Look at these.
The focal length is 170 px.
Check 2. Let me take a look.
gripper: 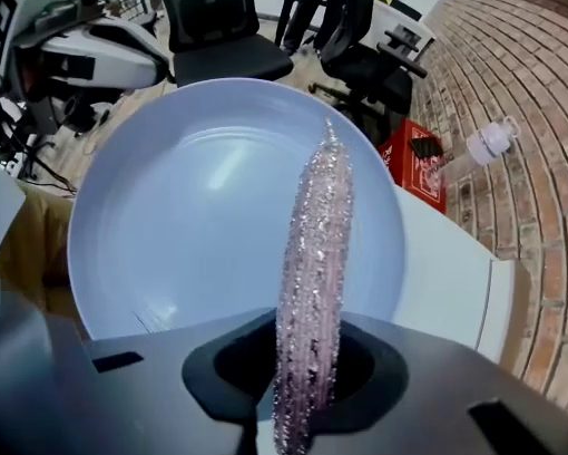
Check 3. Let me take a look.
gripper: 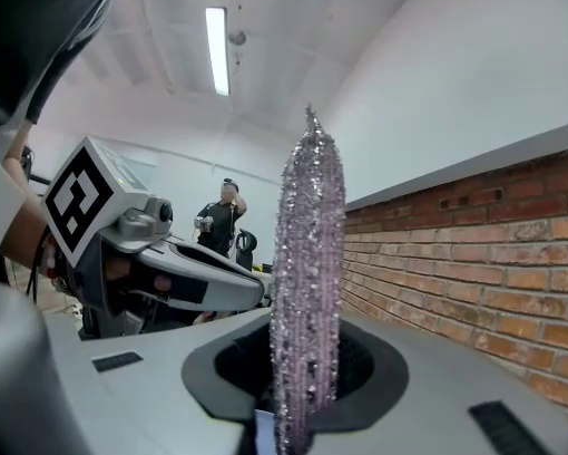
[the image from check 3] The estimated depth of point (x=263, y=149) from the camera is 278.8 cm.
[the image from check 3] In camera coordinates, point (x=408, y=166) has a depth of 53.6 cm.
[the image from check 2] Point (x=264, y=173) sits 14.3 cm from the camera.
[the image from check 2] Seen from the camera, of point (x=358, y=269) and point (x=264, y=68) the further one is point (x=264, y=68).
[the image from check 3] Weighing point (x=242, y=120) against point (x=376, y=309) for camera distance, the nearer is point (x=376, y=309).
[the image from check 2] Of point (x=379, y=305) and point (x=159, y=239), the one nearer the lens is point (x=379, y=305).
